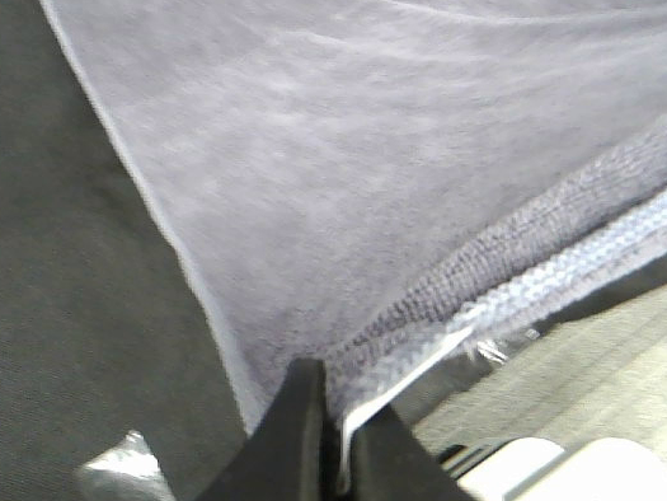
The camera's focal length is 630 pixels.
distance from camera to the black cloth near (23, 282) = 42.7 centimeters
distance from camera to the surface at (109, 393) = 41.8 centimeters
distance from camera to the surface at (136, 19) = 48.6 centimeters
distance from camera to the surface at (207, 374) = 43.3 centimeters
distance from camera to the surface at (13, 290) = 42.4 centimeters
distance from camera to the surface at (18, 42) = 47.4 centimeters
